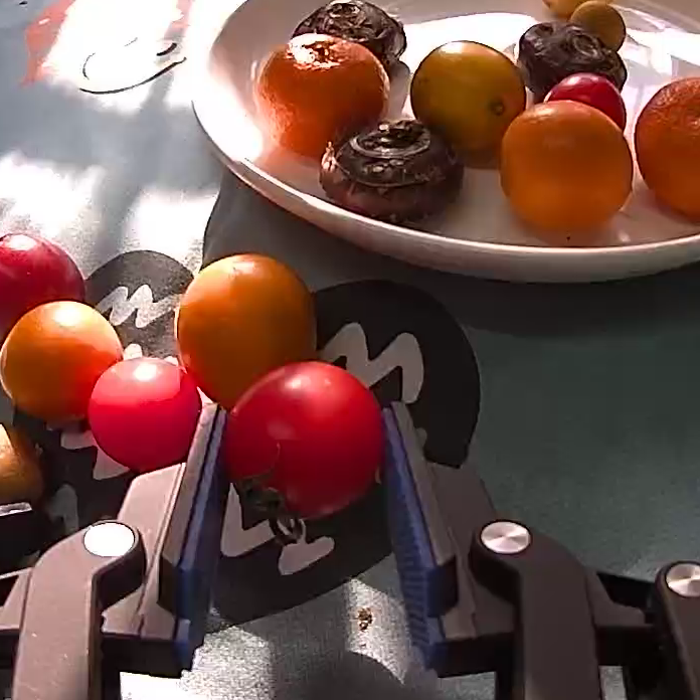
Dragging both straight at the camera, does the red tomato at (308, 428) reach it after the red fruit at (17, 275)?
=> no
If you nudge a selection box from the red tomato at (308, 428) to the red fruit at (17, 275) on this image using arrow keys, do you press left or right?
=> left
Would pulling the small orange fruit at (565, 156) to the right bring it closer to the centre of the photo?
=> no
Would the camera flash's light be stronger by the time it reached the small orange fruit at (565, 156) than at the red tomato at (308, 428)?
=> no
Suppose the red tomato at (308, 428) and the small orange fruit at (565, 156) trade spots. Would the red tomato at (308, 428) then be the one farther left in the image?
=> no
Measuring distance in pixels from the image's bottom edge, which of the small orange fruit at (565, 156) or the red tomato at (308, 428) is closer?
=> the red tomato
